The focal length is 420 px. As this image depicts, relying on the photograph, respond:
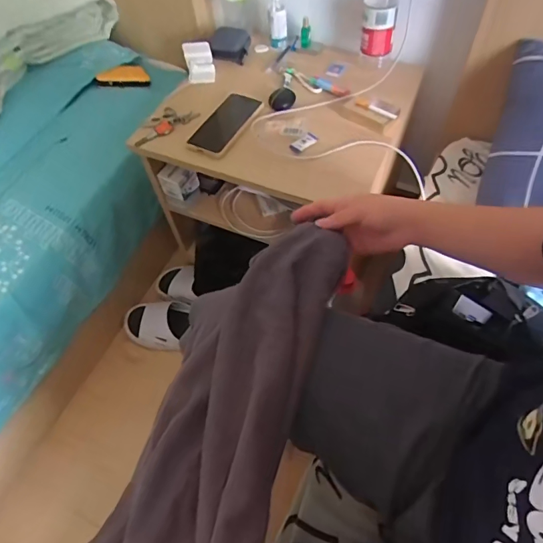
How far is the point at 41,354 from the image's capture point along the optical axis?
827 mm

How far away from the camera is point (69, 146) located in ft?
2.93

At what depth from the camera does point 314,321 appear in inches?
17.71

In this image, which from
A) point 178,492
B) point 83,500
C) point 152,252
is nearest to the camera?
point 178,492

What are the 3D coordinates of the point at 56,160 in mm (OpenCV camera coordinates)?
(-443, -229, 873)

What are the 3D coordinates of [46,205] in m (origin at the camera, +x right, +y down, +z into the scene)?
(-0.432, -0.127, 0.817)

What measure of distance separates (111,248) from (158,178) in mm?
214

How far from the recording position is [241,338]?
43.4 centimetres

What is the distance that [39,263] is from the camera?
790 millimetres

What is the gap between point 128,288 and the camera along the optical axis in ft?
3.54

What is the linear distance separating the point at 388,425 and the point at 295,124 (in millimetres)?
540

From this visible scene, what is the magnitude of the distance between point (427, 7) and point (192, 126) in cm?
50.5

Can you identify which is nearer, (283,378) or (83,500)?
(283,378)

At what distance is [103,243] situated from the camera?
0.93 m

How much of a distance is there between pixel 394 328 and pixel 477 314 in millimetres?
164

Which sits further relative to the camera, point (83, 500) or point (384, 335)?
point (83, 500)

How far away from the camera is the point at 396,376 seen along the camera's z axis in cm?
43.9

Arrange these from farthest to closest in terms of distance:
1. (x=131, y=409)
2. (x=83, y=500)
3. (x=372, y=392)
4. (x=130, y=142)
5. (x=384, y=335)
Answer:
(x=131, y=409) > (x=83, y=500) > (x=130, y=142) > (x=384, y=335) > (x=372, y=392)

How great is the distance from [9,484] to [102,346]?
0.32 metres

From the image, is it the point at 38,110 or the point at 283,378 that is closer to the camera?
the point at 283,378

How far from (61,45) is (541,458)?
1.10m

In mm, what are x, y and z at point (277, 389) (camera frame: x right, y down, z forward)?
(6, 115, 411)

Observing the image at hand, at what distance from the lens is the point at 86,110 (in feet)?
3.04
